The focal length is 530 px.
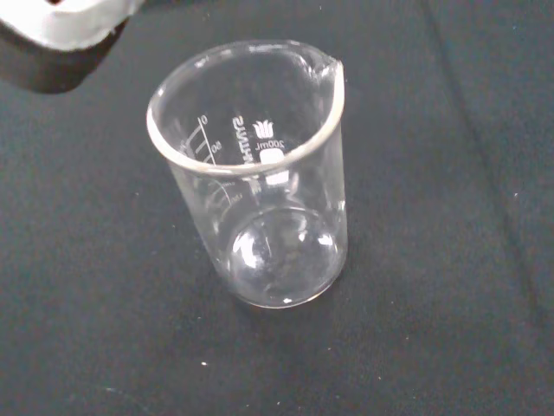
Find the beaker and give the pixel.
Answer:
[260, 181]

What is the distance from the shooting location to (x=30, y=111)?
0.348 meters

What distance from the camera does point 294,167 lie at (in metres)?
0.165

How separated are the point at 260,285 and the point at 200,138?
66 mm

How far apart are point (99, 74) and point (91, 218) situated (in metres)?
0.128

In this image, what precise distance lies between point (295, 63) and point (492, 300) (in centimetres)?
12.8

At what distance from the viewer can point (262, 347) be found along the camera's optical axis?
22.5 centimetres

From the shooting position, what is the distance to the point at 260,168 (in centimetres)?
16.0

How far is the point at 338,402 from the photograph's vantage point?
20.7 centimetres

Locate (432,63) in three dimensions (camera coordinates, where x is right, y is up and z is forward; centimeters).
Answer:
(9.3, 8.8, 32.4)

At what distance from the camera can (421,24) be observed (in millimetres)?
350

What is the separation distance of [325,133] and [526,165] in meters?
0.149

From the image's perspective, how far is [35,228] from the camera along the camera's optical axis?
0.284m

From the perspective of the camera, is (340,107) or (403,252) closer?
(340,107)

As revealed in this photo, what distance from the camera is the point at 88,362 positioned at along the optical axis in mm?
232

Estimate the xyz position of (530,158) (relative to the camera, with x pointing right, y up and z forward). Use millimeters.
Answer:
(126, 26, 269)

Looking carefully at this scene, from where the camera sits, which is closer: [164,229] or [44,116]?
[164,229]

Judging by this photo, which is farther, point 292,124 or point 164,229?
point 164,229
